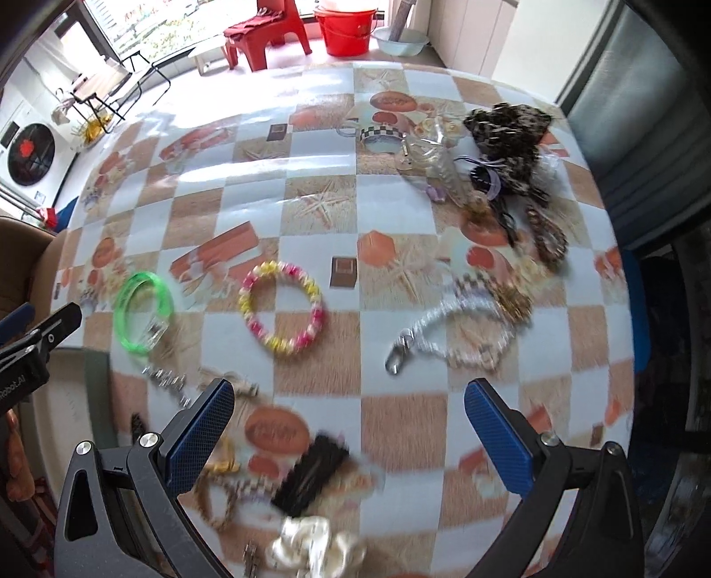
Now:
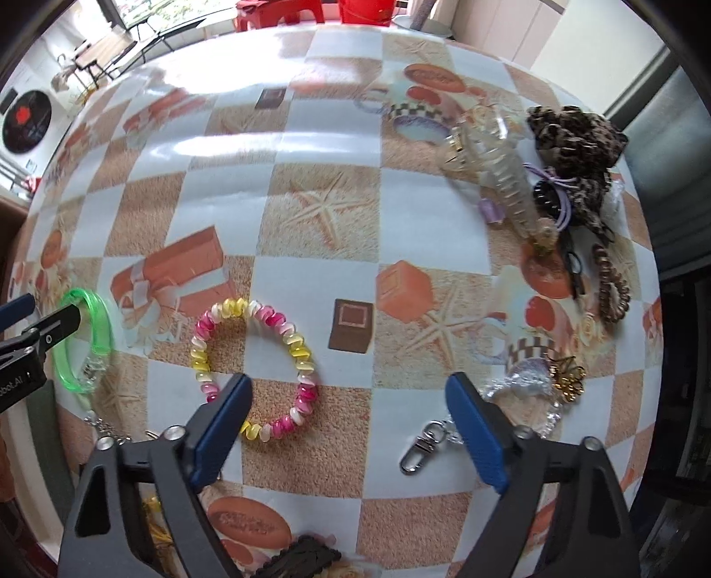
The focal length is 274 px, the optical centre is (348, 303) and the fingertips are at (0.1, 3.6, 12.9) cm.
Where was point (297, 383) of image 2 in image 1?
[310, 311]
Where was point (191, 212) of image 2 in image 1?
[231, 214]
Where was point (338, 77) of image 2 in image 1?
[323, 112]
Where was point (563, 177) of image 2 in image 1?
[492, 160]
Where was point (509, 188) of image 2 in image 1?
[447, 175]
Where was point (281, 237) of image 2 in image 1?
[295, 223]
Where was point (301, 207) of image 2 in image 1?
[306, 205]
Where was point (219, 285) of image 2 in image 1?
[256, 257]
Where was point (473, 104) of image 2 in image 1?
[423, 117]
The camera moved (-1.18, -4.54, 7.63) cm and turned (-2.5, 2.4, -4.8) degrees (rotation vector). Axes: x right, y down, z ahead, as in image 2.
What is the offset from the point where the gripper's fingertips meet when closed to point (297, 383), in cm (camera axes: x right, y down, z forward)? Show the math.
In image 1: (310, 311)
Lens distortion: small
Without the rotation = (310, 311) rotated by (2.5, -2.4, 4.8) degrees = (298, 295)
Disparity in y = 295 − 383 = -88 px
Pixels from centre = 295 − 303 = -8 px
Depth = (focal length × move down − pixels from centre × move ahead) ÷ disparity = (274 × (-4.54) − (-8) × 7.63) ÷ (-88) = (-1243.96 − (-61.04)) ÷ (-88) = -1182.92 ÷ (-88) = 13.4 cm
Right of the camera = (x − centre x) × depth ÷ focal length = (297 − 348) × 13.4 ÷ 274 = -2.5 cm
Down from the camera = (y − centre y) × depth ÷ focal length = (383 − 303) × 13.4 ÷ 274 = 3.9 cm
From the fingertips = (right, down, depth) − fingertips = (-2.5, 3.9, 13.4) − (0.1, 3.6, 12.9) = (-2.6, 0.3, 0.5) cm
Between the fingers? maybe
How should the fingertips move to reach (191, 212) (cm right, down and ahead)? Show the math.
In image 1: (231, 214)
Lens distortion: too large to triangulate
Depth by eye ≈ 14.5 cm
Right of the camera ≈ -9.9 cm
Down from the camera ≈ -5.7 cm
From the fingertips = (right, down, depth) − fingertips = (-9.9, -5.7, 14.5) − (0.1, 3.6, 12.9) = (-10.0, -9.3, 1.6) cm
Between the fingers? no
